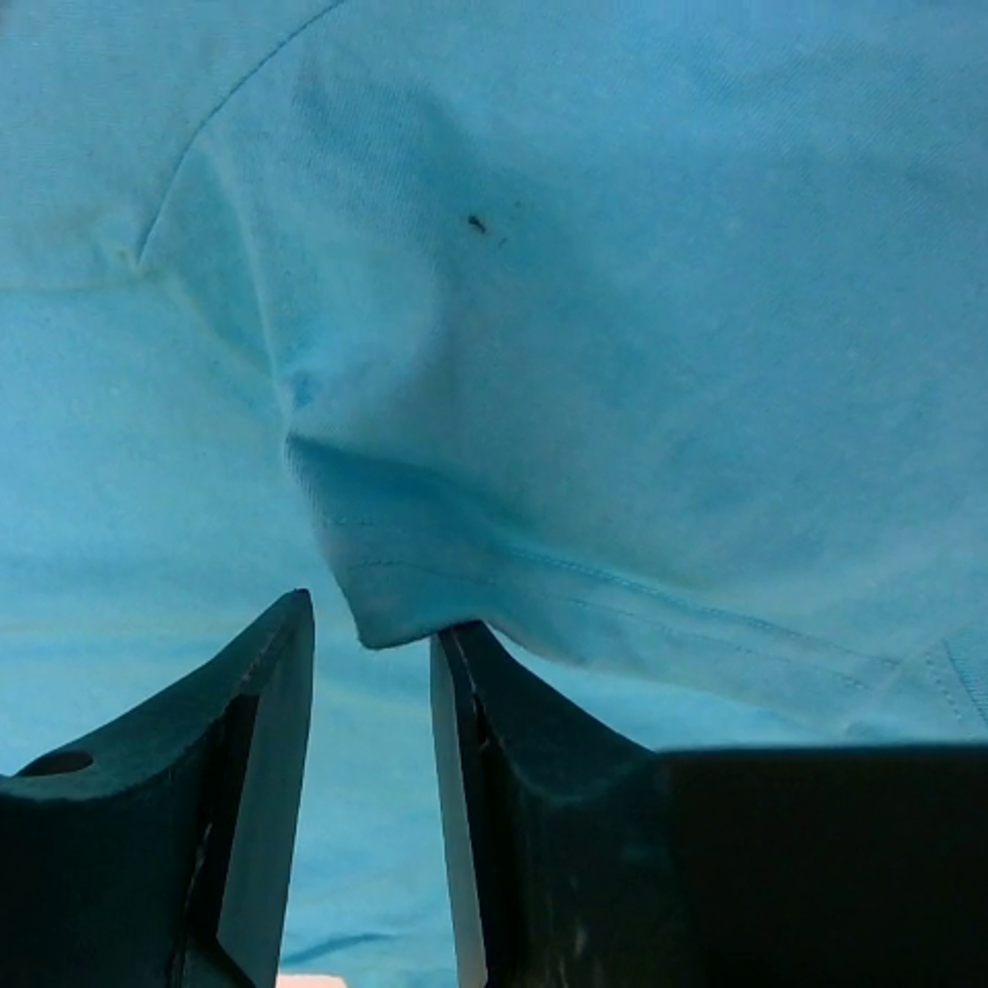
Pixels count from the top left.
the cloth at (608, 330) sideways correction	1.6in to the right
